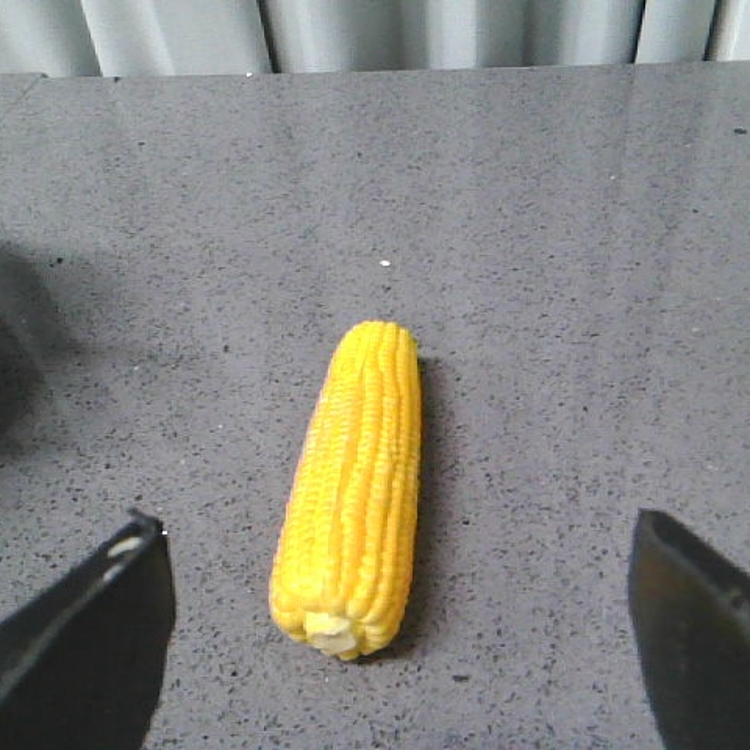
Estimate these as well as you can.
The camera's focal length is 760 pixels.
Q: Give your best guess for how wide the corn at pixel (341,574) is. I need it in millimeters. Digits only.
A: 49
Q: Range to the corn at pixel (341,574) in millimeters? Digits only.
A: 267
